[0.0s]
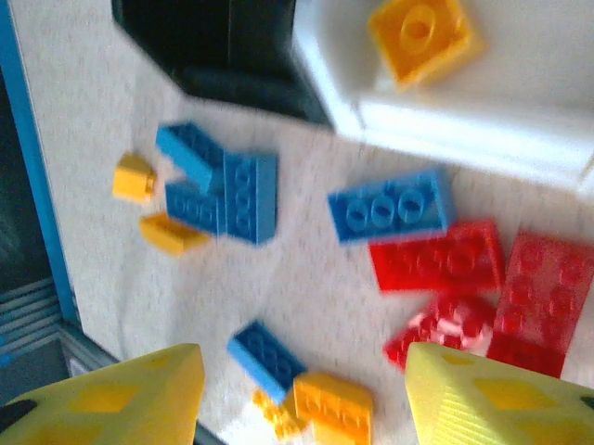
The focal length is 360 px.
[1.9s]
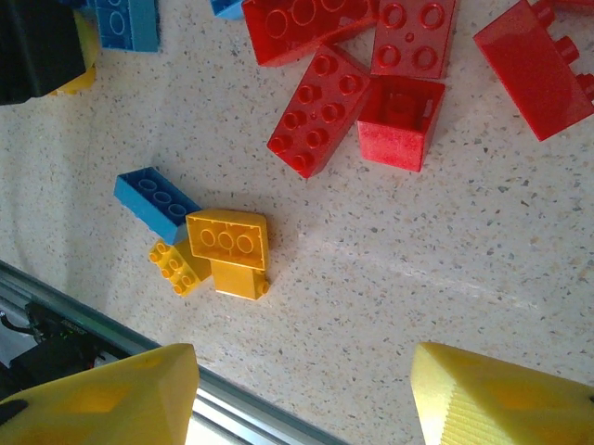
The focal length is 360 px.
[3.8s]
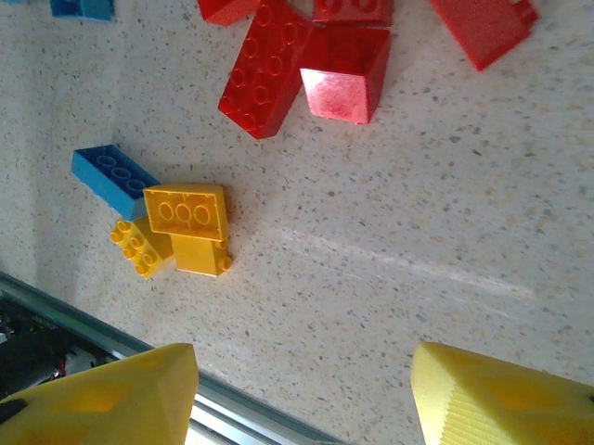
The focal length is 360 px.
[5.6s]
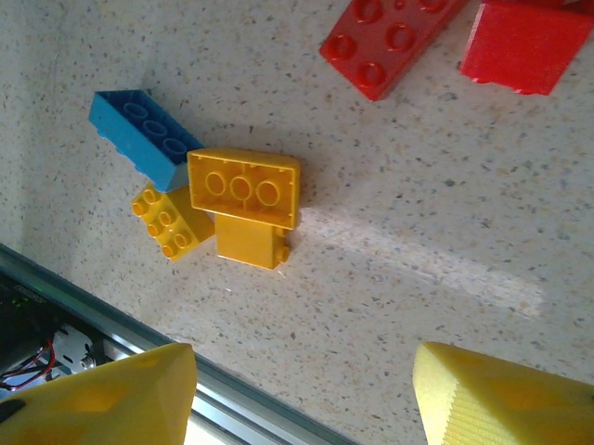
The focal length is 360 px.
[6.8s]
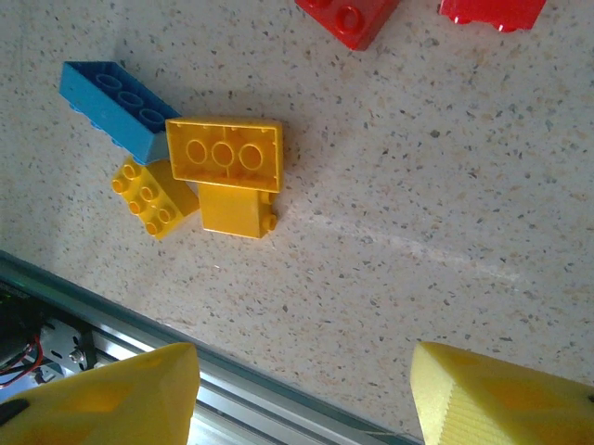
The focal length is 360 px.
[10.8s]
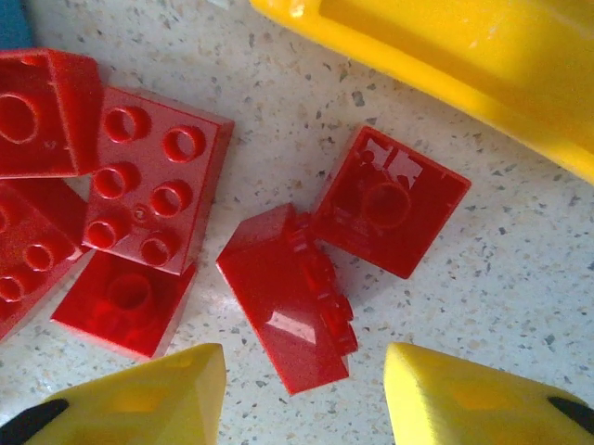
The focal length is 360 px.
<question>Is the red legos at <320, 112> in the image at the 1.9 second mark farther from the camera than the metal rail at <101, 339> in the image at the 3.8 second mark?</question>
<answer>No.</answer>
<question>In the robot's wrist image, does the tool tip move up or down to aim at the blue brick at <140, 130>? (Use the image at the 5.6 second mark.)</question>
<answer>up</answer>
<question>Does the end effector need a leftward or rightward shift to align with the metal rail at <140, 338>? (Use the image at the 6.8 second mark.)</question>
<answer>left</answer>
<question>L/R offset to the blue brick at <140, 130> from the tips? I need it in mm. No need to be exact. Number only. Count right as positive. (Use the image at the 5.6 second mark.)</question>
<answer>-90</answer>
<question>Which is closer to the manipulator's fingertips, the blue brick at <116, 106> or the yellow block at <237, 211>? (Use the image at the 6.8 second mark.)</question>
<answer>yellow block</answer>
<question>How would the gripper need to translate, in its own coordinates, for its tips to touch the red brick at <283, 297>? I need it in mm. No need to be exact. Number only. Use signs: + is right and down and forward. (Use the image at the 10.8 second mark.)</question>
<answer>[-5, -12, 11]</answer>
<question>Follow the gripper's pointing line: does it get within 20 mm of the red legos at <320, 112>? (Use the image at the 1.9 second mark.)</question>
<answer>No.</answer>
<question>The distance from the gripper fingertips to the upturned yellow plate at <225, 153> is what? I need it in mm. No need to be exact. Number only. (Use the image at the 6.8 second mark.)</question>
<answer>119</answer>
